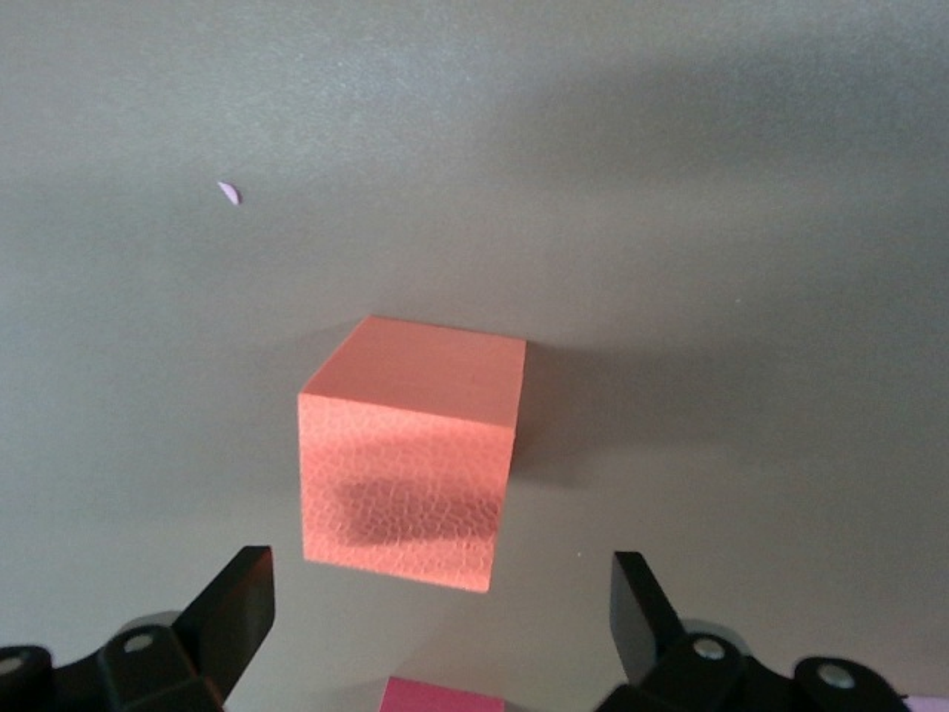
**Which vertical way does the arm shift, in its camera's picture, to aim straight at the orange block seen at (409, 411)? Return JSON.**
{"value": "up"}

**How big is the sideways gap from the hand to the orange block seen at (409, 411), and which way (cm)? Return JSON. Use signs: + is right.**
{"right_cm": -0.7}

